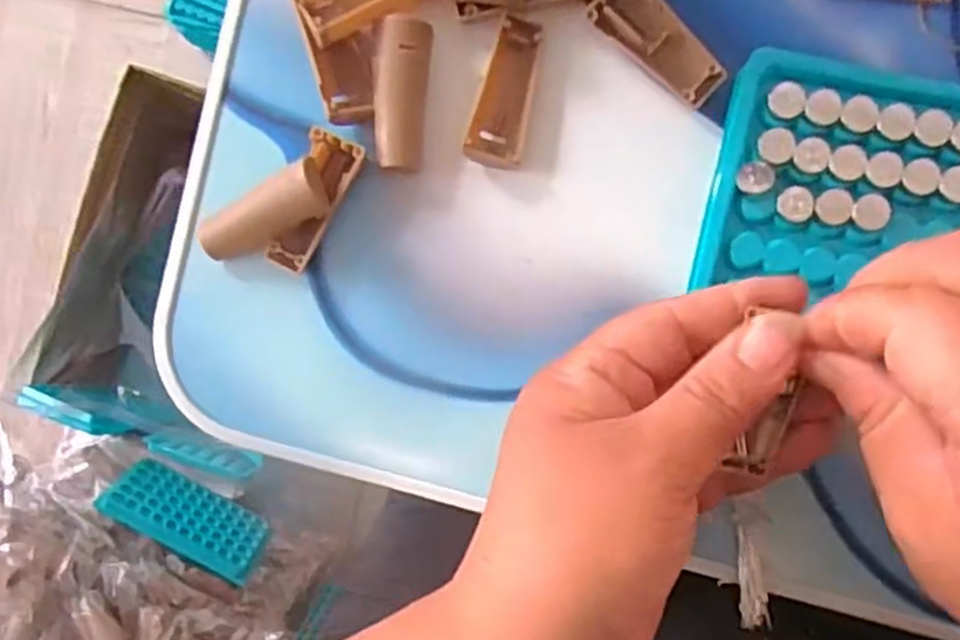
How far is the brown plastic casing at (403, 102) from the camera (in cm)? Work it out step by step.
Edges: (406, 13), (391, 171)
Actual span ~ 5.5 cm
Span in pixels = sqrt((406 - 391)**2 + (171 - 13)**2) = 159 px
Focal length ~ 800 px
Distance from the camera = focal length * actual span / span in pixels = 800 * 5.5 / 159 = 27.7 cm
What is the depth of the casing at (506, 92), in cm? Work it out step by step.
Edges: (524, 19), (488, 166)
Actual span ~ 5.3 cm
Span in pixels = sqrt((524 - 488)**2 + (166 - 19)**2) = 151 px
Distance from the camera = focal length * actual span / span in pixels = 800 * 5.3 / 151 = 28.1 cm
